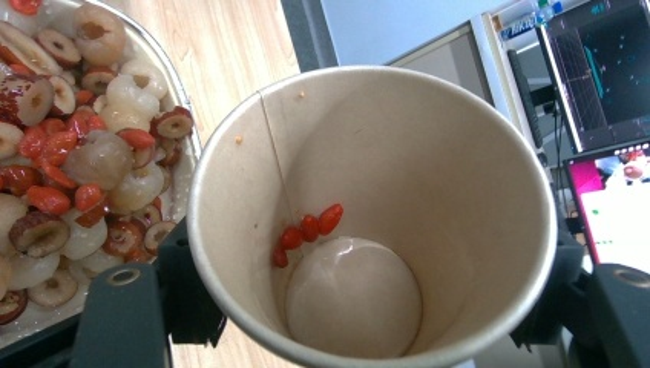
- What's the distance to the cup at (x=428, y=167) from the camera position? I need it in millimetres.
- It's about 105 mm away.
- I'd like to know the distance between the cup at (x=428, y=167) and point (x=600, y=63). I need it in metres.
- 1.733 m
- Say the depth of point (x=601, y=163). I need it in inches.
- It's roughly 53.3 in from the lens.
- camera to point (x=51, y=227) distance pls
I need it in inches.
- Close to 4.3 in.
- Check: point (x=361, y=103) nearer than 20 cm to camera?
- yes
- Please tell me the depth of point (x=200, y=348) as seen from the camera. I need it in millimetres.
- The depth is 279 mm.
